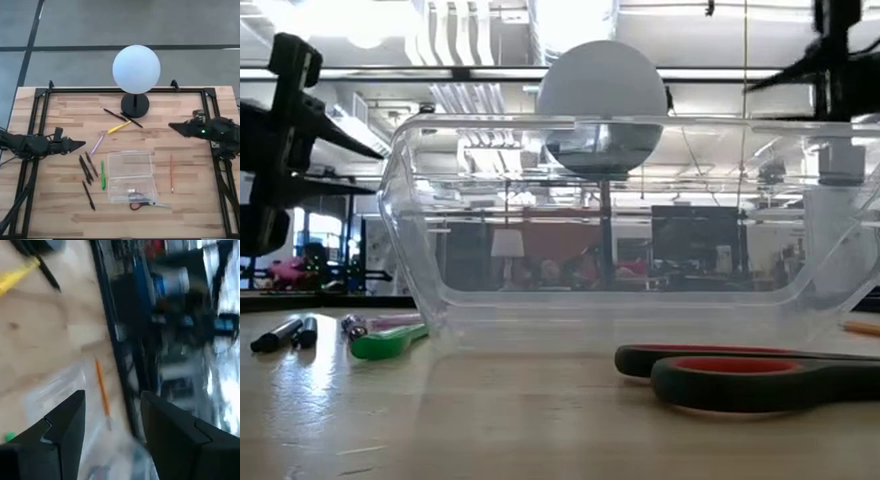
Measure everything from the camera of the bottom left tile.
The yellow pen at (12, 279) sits 21.3 centimeters from the gripper's fingertips.
